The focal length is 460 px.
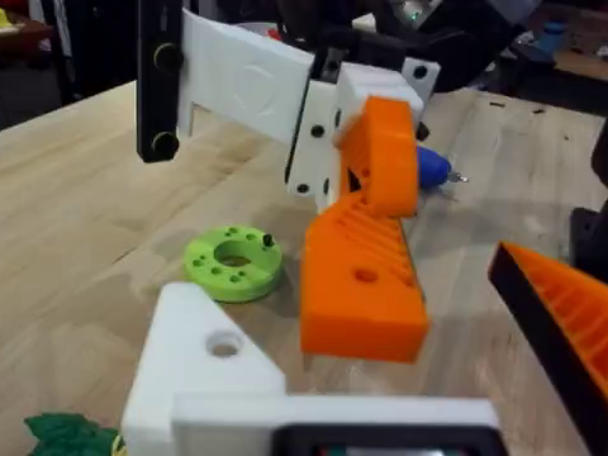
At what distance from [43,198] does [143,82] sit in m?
0.255

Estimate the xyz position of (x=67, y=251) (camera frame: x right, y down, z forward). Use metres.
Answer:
(-0.221, 0.022, 0.421)

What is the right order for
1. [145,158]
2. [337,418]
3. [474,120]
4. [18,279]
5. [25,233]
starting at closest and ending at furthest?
[337,418]
[145,158]
[18,279]
[25,233]
[474,120]

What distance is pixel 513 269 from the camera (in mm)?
204

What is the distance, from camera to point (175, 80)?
316 mm

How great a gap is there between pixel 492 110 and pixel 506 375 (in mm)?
596

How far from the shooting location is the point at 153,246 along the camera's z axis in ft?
1.440

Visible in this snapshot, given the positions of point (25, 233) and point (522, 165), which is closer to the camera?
point (25, 233)

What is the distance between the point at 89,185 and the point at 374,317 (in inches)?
18.31

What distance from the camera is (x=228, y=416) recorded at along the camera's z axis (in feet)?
0.324

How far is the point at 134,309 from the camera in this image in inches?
14.64

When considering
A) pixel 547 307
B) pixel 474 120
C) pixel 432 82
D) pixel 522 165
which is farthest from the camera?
pixel 474 120

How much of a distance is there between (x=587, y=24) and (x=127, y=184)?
1754mm

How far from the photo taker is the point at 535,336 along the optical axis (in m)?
0.177

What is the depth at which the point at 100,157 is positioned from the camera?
56.8cm

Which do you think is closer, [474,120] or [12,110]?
[474,120]

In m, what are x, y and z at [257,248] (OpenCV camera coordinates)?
(-0.043, 0.019, 0.420)

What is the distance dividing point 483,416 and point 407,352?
0.043 metres

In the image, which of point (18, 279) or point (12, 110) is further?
point (12, 110)

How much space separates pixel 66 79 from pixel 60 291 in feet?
8.740

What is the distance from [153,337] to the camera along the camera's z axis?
13.0 cm

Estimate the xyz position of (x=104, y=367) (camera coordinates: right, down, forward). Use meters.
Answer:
(-0.144, 0.101, 0.324)

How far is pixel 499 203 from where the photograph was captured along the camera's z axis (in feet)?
1.875
